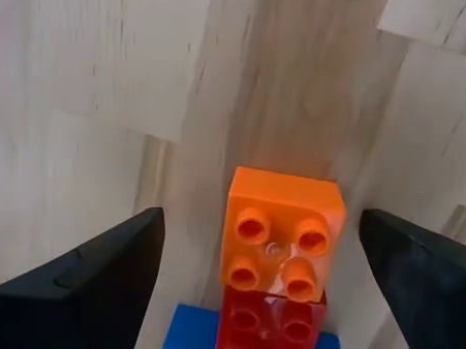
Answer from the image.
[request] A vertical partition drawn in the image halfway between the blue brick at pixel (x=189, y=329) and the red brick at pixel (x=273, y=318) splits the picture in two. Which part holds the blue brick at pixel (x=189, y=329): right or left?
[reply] Left
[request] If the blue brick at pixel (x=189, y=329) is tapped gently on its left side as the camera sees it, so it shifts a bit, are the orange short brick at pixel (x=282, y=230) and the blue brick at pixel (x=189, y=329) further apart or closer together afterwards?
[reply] Closer together
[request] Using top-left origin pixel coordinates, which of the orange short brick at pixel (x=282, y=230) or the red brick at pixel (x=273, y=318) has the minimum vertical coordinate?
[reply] The orange short brick
